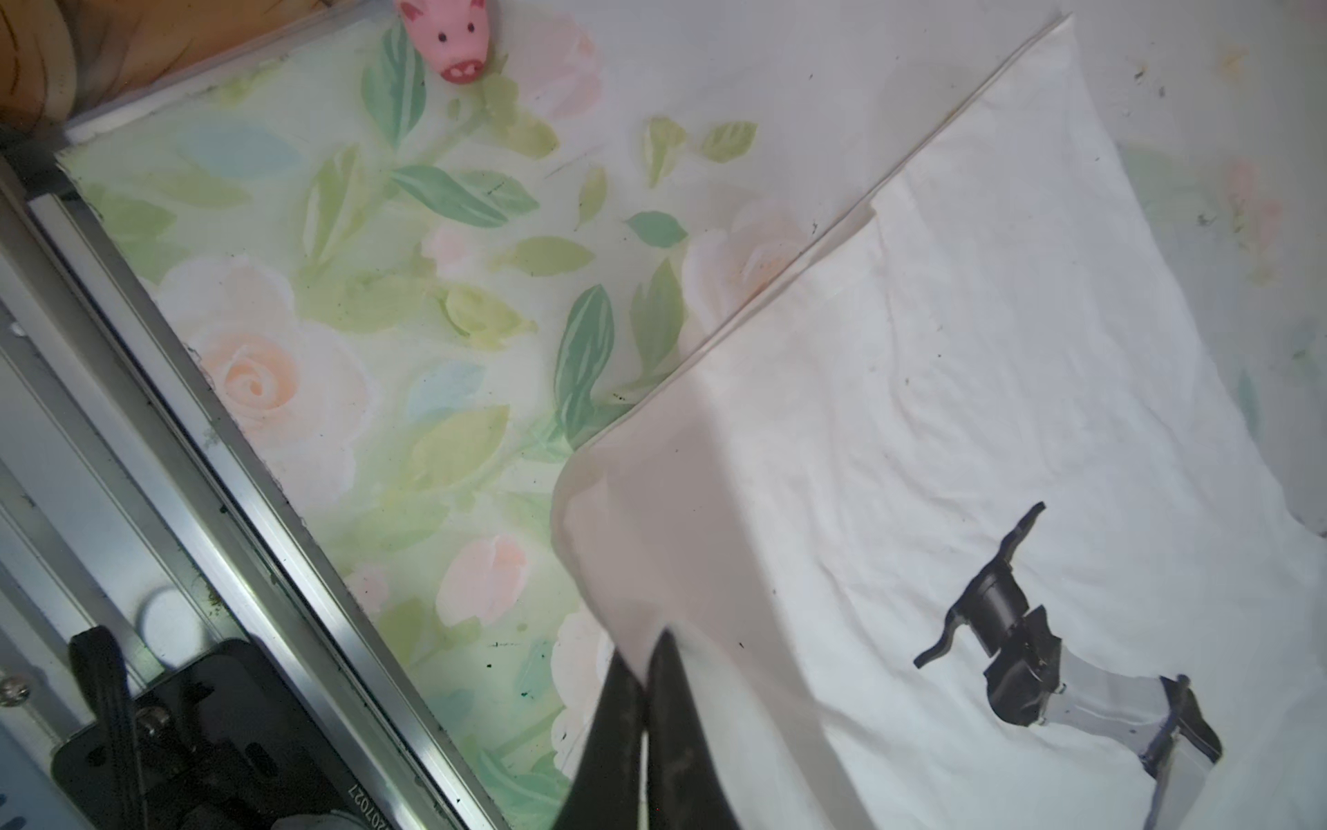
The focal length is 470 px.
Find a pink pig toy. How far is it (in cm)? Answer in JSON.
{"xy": [463, 53], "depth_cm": 18.0}
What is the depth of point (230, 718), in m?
0.180
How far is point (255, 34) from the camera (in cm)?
18.0
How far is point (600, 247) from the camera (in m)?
0.212
